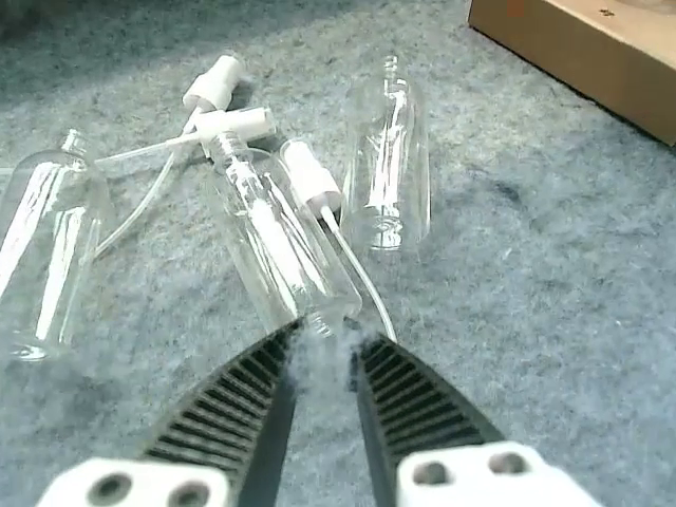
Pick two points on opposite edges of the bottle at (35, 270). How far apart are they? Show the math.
Physical span ≈ 11.1 cm
Edges: (9, 356), (79, 133)
Span in the image = √((79 − 9)² + (356 − 133)²) = 234 px
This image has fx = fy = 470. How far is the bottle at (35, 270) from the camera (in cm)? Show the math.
Depth = focal length × physical span / span in the image = 470 × 11.1 / 234 = 22.3 cm
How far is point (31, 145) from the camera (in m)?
0.270
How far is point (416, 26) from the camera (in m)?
0.323
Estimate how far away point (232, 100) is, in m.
0.289
